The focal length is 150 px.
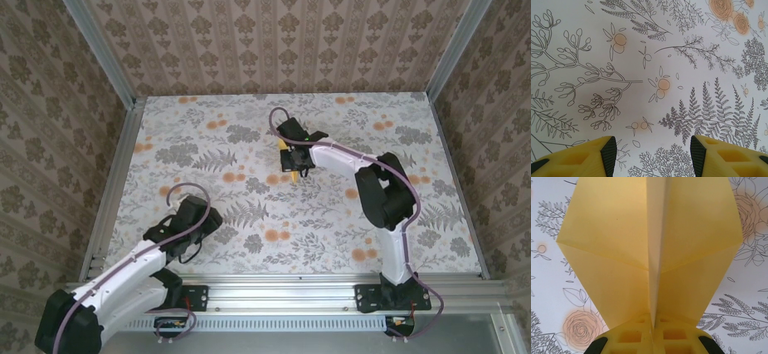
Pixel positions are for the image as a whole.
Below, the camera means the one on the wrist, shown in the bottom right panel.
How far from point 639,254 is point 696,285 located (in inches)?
1.52

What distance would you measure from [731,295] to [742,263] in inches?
1.15

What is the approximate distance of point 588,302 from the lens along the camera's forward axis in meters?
0.14

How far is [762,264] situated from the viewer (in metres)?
0.12

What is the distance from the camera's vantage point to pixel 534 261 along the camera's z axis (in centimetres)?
14.1

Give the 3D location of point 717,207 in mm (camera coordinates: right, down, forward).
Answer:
(38, -34, 82)

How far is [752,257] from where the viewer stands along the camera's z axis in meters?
0.12

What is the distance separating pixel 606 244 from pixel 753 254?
120 millimetres

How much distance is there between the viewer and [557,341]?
0.14 m

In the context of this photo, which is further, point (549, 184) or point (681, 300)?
point (549, 184)

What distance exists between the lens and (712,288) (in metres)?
0.09

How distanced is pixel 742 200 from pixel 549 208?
0.18 m

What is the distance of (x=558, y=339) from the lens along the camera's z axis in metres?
0.14

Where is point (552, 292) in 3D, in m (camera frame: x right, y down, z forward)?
(-0.096, 0.026, 0.140)

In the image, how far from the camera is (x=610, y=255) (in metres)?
0.09

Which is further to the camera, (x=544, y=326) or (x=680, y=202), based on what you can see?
(x=544, y=326)
